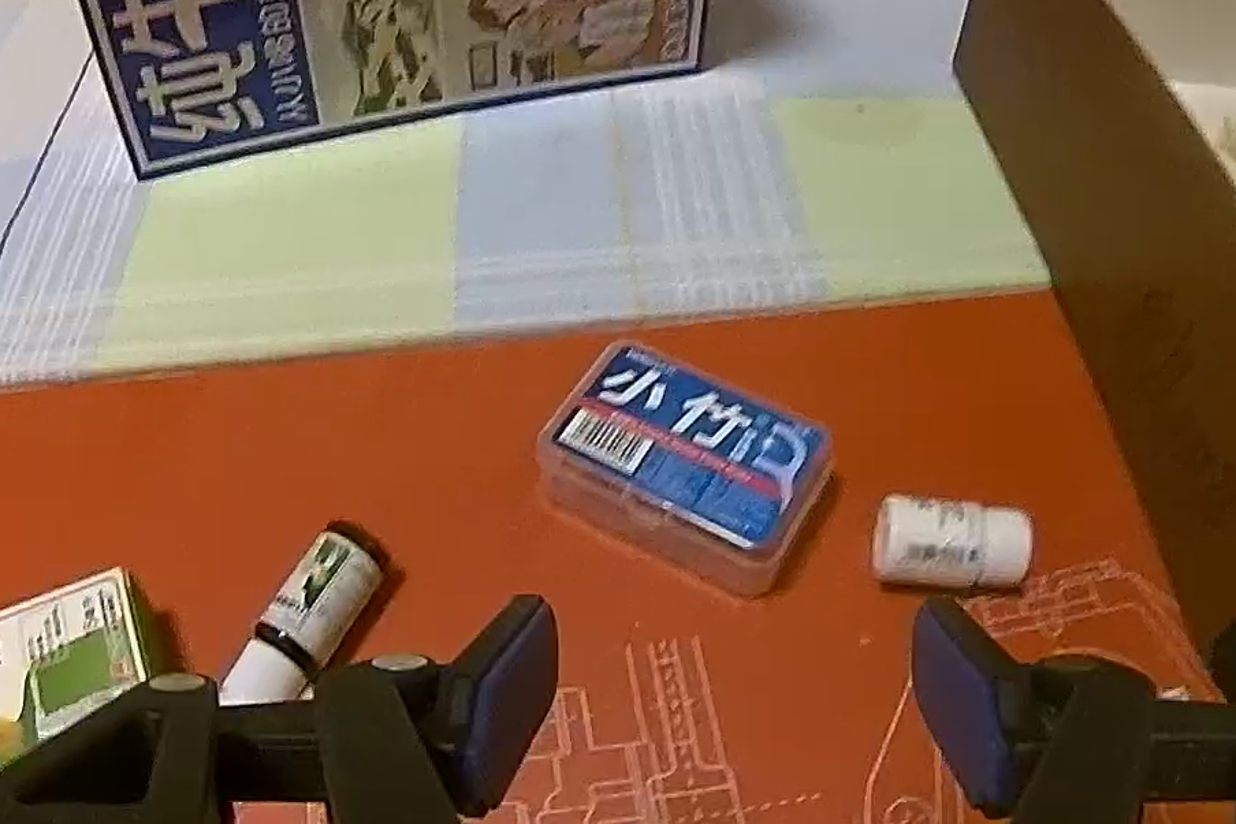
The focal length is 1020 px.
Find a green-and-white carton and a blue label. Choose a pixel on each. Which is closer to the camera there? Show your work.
Green-and-white carton: pixel (0, 693), depth ≈ 22.8 cm
Blue label: pixel (684, 466), depth ≈ 30.9 cm
Comparison: 22.8 < 30.9
Closer to the camera: green-and-white carton
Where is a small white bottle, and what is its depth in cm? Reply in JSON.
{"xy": [950, 539], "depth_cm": 30.7}
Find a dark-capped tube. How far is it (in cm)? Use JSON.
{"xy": [311, 599], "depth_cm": 27.2}
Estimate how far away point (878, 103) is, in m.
0.489
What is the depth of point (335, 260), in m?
0.387
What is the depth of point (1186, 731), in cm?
8.9
